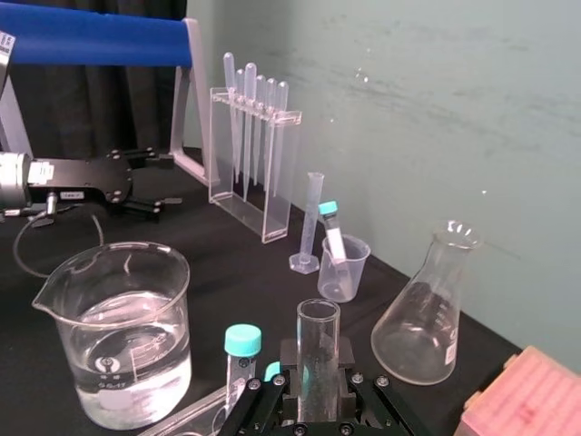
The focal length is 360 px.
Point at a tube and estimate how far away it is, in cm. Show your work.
Location: (321, 381)
Edge pixels: (298, 360), (338, 360)
Apparent size = 338 - 298 = 40 px
Real size ≈ 1.6 cm
Distance from the camera = focal length × real size / apparent size = 360 × 1.6 / 40 = 14.4 cm
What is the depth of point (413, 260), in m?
0.794
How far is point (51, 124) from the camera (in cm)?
99.0
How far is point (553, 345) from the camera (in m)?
0.607
